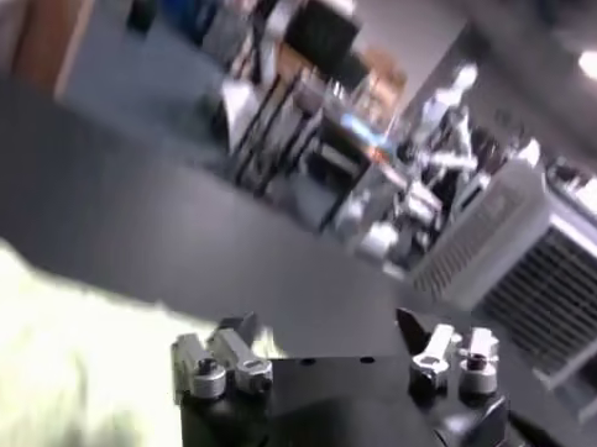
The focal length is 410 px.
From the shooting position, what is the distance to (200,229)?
19.63 inches

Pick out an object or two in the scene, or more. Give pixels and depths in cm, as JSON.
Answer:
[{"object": "green cloth", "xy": [4, 355], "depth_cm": 24.4}]

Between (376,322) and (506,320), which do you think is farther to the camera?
(506,320)

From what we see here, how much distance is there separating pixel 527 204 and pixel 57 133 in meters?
1.304

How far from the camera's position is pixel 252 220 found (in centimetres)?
59.5

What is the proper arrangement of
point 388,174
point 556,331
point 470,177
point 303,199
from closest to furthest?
1. point 556,331
2. point 388,174
3. point 470,177
4. point 303,199

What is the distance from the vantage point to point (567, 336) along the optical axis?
1.331 m

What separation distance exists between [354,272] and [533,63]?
8.062m

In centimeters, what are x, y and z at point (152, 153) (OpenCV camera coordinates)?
(-20.5, -9.8, 57.8)

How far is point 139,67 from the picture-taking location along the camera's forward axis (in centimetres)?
369.6

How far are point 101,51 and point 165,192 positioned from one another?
3.583 m

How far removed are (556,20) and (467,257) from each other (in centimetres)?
635.9

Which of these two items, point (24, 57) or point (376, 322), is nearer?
point (376, 322)

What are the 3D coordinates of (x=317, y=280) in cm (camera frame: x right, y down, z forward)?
(2.6, 8.0, 56.4)

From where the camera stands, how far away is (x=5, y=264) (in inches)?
11.56

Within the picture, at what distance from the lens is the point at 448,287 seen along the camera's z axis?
4.683 ft

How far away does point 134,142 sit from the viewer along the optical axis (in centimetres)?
57.4

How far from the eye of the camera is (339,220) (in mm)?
3064
